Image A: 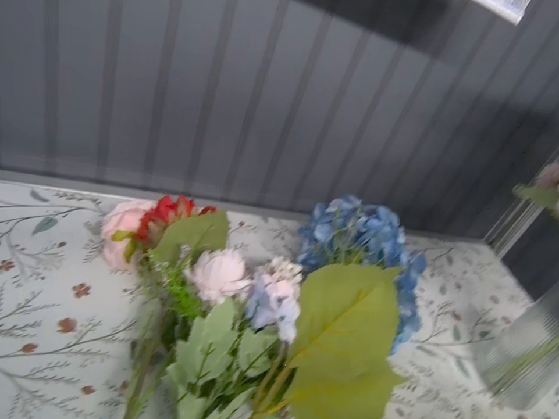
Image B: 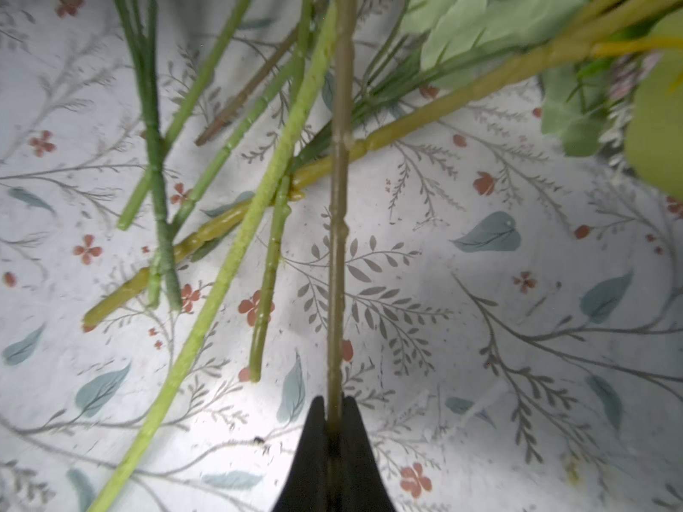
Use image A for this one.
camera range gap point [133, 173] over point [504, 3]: 179 mm
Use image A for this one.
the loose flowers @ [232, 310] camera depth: 326 mm
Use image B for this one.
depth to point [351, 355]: 141 mm
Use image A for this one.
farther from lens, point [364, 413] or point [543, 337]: point [543, 337]
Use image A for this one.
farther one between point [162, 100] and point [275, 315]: point [162, 100]
